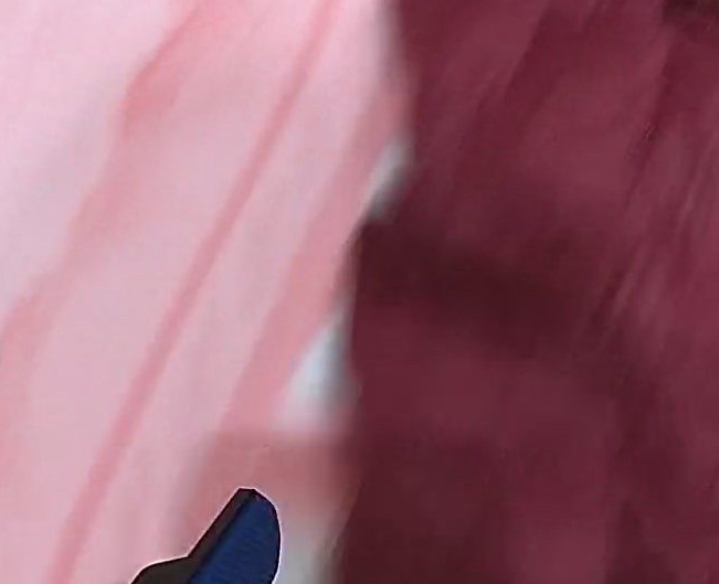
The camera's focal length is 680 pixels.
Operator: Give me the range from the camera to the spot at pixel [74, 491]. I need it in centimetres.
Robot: 20.2 cm.
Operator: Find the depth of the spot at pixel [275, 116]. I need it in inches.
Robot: About 11.8 in from the camera.
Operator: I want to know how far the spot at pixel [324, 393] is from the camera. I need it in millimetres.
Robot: Roughly 211 mm from the viewpoint.
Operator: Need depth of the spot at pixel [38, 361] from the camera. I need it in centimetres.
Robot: Somewhere near 23.7 cm.
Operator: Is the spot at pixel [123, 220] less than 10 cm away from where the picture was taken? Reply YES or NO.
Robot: NO.
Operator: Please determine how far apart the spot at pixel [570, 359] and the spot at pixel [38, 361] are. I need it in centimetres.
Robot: The distance is about 19.0 cm.
